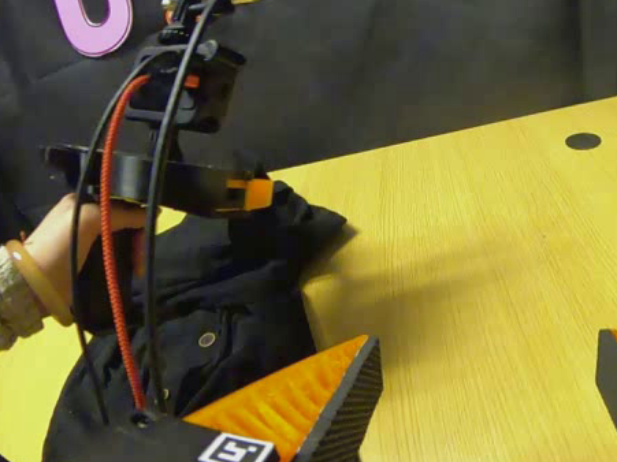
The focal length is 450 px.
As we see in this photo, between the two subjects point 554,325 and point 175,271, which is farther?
point 175,271

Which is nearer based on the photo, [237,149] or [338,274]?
[338,274]

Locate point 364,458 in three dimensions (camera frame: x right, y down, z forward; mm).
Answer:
(23, 185, 286)

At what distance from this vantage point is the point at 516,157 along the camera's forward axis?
555 millimetres

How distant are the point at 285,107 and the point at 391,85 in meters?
0.208

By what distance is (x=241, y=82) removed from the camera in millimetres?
821

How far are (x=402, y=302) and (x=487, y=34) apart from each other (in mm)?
550

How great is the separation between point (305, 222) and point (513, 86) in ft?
1.524

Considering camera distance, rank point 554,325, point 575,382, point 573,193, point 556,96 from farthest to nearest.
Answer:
point 556,96
point 573,193
point 554,325
point 575,382

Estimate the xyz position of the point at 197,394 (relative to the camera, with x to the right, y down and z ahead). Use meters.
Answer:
(-0.112, 0.164, 0.375)

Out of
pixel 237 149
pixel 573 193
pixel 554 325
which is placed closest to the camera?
pixel 554 325

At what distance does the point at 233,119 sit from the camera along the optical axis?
0.872 meters

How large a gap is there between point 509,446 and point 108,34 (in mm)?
1030

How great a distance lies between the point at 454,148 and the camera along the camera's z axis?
0.640 metres

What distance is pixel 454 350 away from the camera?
0.339 metres

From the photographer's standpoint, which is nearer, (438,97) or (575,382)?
(575,382)

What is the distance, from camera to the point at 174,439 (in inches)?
3.47

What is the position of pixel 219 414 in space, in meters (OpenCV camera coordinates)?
(-0.028, 0.055, 0.111)

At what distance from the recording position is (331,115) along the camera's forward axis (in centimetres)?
81.5

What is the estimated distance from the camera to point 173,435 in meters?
0.090

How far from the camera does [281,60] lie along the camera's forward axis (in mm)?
777

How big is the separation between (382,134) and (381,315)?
1.651 feet

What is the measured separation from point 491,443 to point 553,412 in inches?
1.94
